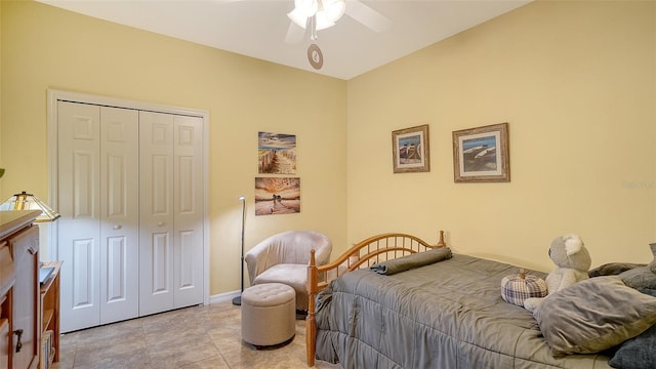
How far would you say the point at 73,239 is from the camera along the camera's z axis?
2.74 metres

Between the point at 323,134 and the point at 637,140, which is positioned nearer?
the point at 637,140

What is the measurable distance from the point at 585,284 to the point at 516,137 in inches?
64.7

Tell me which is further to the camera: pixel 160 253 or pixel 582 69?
pixel 160 253

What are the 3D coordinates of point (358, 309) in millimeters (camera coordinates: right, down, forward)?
(203, 838, 2086)

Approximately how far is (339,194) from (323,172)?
409 millimetres

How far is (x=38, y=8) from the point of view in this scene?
2.62 metres

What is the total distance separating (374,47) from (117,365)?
3694mm

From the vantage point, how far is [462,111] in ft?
10.1

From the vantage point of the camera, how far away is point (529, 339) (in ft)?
4.45

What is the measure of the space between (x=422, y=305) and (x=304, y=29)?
1960 millimetres

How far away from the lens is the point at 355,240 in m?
4.39

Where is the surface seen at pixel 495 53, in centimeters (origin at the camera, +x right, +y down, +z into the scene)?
(153, -119, 283)

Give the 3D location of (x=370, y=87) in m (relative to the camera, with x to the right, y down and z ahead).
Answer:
(0.57, -1.29, 4.12)

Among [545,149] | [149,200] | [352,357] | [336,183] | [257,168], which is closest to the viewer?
[352,357]

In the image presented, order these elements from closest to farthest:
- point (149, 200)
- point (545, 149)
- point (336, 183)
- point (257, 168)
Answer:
point (545, 149) → point (149, 200) → point (257, 168) → point (336, 183)

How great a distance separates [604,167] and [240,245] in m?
3.43

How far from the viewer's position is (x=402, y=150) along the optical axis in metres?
3.66

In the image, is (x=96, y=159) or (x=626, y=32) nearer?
(x=626, y=32)

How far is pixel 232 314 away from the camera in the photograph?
3.18 meters

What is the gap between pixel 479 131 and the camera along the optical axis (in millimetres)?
2920

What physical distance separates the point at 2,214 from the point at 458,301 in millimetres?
2070

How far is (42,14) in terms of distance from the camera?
2635mm
